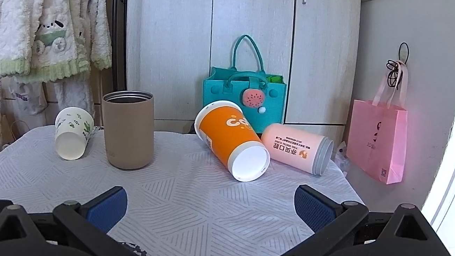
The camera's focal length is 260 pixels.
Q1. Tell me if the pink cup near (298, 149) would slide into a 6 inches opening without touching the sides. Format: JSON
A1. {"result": true}

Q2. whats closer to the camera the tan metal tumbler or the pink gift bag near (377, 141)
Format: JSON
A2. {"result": "tan metal tumbler"}

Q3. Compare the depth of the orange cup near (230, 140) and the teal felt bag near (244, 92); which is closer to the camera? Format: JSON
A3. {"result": "orange cup"}

